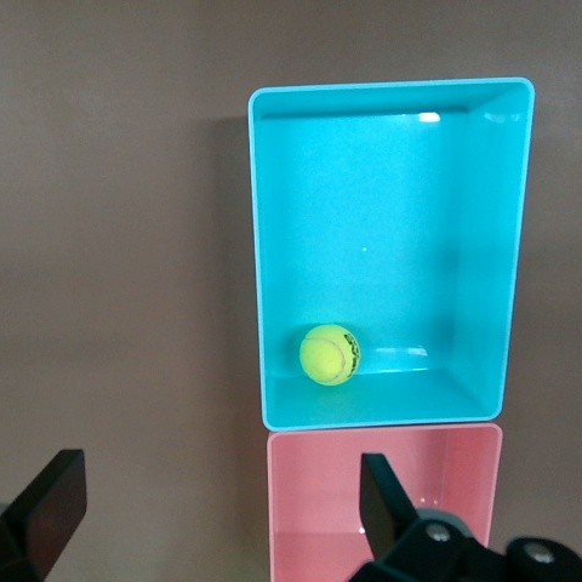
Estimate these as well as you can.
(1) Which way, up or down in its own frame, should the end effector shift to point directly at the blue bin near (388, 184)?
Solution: For pointing at the blue bin near (388, 184), the required vertical shift in gripper coordinates is up.
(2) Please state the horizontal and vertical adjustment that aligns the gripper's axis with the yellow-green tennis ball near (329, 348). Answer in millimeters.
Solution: You'd move 90 millimeters to the right and 38 millimeters down.
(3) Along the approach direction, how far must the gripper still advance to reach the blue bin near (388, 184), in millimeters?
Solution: The blue bin near (388, 184): 362 millimeters.
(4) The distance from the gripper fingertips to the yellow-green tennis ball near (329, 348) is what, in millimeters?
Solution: 346 millimeters, roughly.
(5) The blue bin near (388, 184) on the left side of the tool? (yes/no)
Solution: No.
